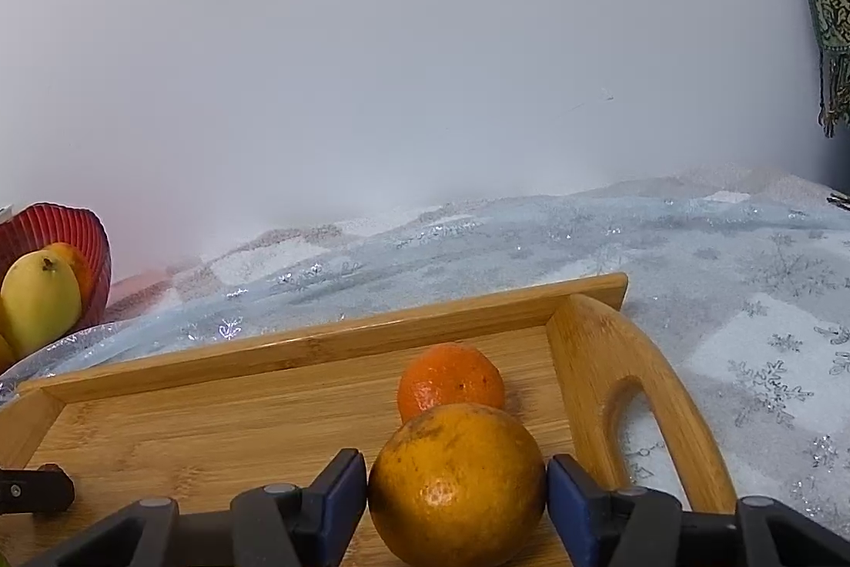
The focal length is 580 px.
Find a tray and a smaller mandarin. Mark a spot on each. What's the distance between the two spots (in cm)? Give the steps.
Tray: pixel (195, 428), depth ≈ 25.7 cm
Smaller mandarin: pixel (452, 372), depth ≈ 20.4 cm
Gap in the image plane ≈ 13.1 cm
Depth gap = 25.7 − 20.4 = 5.3 cm
Total distance = √(gap in the image plane² + depth gap²) = √(13.1² + 5.3²) = 14.1 cm
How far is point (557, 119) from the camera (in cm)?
52.4
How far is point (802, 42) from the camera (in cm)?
46.5
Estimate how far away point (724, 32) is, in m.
0.468
